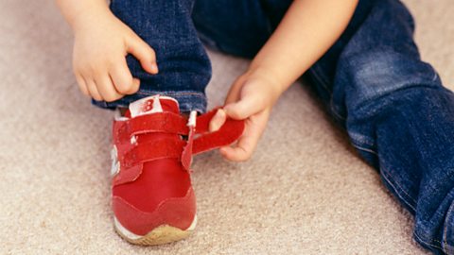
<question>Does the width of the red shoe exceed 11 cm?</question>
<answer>Nope.</answer>
